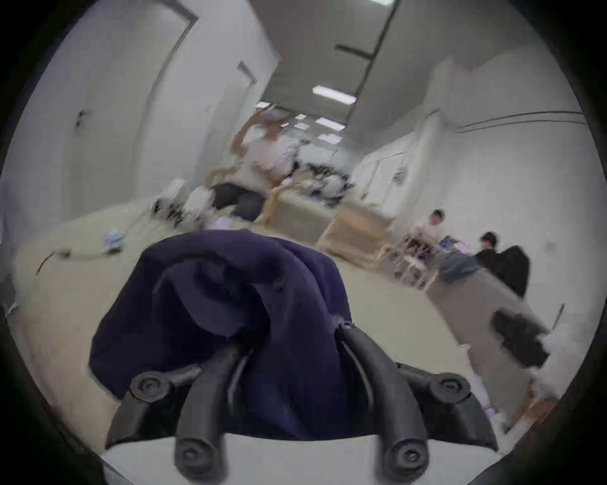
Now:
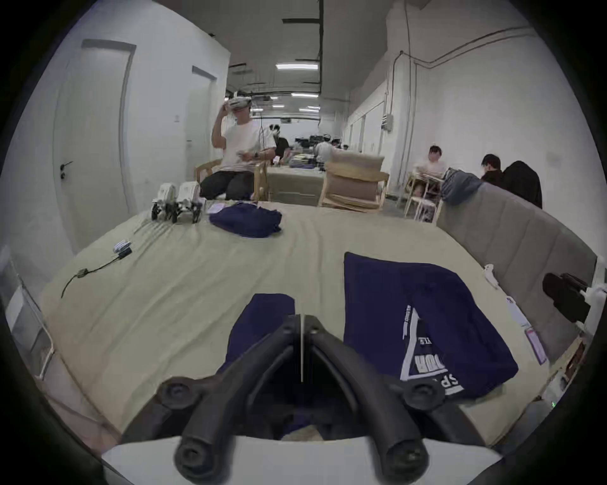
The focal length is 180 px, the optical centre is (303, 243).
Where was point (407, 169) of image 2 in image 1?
[407, 224]
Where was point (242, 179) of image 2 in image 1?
[253, 199]
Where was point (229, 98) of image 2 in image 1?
[265, 108]
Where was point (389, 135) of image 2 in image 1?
[399, 187]
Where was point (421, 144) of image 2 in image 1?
[426, 205]
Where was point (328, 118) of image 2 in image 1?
[344, 152]
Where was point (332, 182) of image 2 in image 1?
[338, 227]
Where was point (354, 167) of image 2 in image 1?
[364, 220]
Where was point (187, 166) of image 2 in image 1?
[199, 160]
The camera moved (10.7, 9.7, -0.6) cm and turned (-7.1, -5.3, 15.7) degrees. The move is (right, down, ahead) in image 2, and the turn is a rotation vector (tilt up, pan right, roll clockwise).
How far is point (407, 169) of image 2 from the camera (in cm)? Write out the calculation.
Same point in image 1: (407, 224)
Lens distortion: too large to triangulate
Depth by eye ≈ 306.6 cm
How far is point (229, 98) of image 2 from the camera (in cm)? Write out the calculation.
Same point in image 1: (265, 108)
Lens distortion: too large to triangulate
Depth by eye ≈ 99.6 cm
